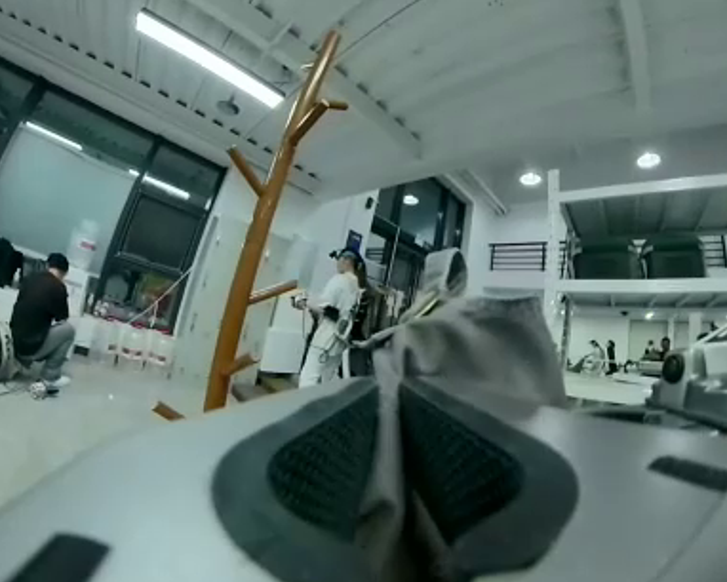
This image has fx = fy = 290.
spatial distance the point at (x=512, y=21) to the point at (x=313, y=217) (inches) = 125.9
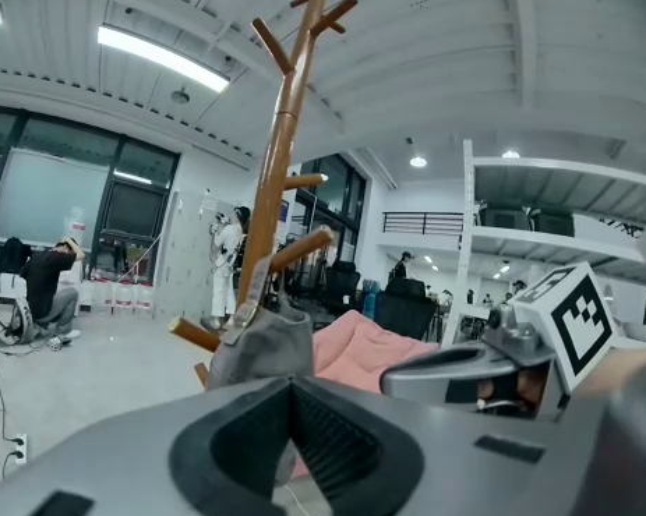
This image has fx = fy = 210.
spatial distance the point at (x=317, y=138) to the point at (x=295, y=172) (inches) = 72.0
